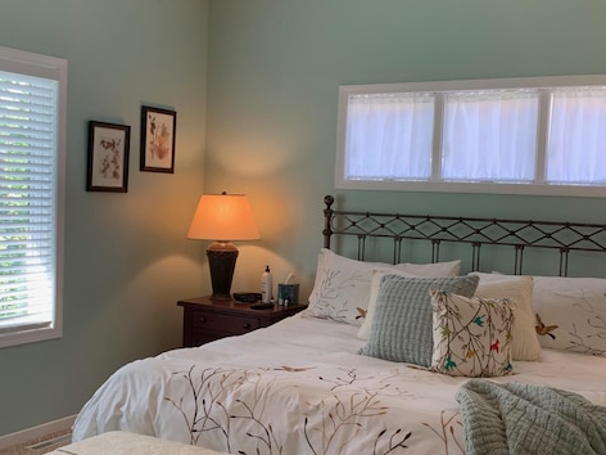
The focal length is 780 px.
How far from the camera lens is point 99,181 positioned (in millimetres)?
4517

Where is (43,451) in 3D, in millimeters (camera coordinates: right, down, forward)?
(-1360, 1172, 4008)

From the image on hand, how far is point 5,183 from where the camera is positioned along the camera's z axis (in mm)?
3984

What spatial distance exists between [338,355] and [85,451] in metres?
1.23

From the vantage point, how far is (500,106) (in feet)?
14.4

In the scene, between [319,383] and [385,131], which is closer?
[319,383]

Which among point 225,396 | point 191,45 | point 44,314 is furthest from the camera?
point 191,45

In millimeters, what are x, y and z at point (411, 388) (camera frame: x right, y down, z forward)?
(395, 587, 2828)

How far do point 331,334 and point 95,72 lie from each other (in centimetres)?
204

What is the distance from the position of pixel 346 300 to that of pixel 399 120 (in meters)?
1.17

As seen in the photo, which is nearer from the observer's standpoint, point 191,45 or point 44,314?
point 44,314

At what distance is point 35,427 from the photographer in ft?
13.8

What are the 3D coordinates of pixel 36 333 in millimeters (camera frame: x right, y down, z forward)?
(-1446, 575, 4173)

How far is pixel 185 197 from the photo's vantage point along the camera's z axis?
5.24m

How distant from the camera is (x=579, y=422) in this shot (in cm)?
243

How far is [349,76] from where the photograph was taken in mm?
4833

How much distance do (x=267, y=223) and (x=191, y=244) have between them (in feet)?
1.94

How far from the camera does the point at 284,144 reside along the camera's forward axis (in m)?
5.08

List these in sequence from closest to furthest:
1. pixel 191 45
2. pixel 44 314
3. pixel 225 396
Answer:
pixel 225 396 → pixel 44 314 → pixel 191 45

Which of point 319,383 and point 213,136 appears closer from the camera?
point 319,383

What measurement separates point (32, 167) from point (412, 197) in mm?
2165

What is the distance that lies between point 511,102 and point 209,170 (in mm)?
2103

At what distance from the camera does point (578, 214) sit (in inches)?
165
